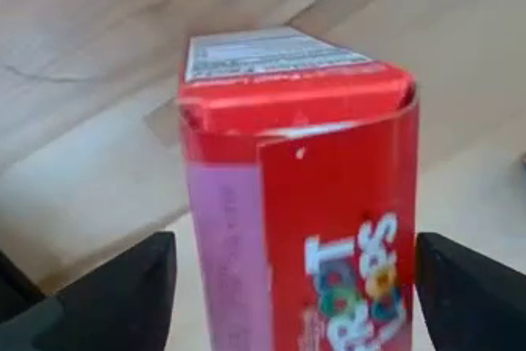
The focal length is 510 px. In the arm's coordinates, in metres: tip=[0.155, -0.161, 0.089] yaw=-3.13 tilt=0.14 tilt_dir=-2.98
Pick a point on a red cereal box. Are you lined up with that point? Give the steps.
Red cereal box: at (300, 244)
Spot straight below the gripper: (303, 258)
Gap right in the image: about -0.006 m
Gap up in the image: about 0.013 m
Image right, in the arm's axes = (cos(yaw), sin(yaw)) = (cos(-3.13), sin(-3.13)) = (-1.000, -0.012)
Image up, in the arm's axes = (-sin(yaw), cos(yaw)) = (0.012, -1.000)
Move = gap right * image right + gap up * image up = -0.006 * (-1.000, -0.012) + 0.013 * (0.012, -1.000) = (0.006, -0.013) m
Goal = tip + move = (0.155, -0.161) + (0.006, -0.013) = (0.161, -0.174) m
Distance to move = sqrt(0.006^2 + (-0.013)^2) = 0.014 m
Lined up (within 0.02 m)? 0.014 < 0.02, so yes
